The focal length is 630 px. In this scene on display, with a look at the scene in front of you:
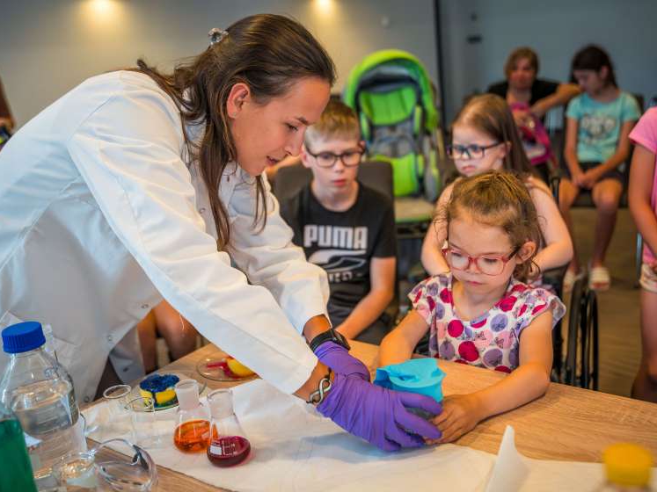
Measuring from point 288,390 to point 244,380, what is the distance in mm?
340

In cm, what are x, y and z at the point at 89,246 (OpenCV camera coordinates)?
(-47, 0, 124)

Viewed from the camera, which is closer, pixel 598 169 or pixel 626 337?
pixel 626 337

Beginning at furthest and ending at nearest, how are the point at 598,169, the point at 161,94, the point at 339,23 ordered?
the point at 339,23, the point at 598,169, the point at 161,94

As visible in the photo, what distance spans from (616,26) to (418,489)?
6026 mm

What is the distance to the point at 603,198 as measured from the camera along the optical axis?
3.48 m

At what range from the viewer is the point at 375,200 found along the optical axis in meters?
2.19

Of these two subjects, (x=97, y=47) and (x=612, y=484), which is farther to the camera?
(x=97, y=47)

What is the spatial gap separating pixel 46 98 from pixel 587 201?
15.0ft

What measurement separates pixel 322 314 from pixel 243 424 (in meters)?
0.30

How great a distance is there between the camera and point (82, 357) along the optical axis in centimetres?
129

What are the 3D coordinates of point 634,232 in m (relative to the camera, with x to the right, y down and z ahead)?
(2.15, -0.10, 4.39)

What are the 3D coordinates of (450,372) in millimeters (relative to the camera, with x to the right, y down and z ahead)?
(248, 256, 1276)

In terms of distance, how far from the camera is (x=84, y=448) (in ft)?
3.51

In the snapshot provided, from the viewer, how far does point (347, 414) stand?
1.02m

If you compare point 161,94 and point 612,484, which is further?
point 161,94

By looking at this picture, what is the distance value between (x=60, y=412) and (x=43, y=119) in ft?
1.73

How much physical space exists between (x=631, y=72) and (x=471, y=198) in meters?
5.36

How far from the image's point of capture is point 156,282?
0.98m

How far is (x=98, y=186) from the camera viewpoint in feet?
3.34

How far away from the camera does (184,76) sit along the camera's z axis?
4.11 feet

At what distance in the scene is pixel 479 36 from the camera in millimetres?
6454

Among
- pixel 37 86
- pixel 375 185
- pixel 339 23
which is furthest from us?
pixel 339 23
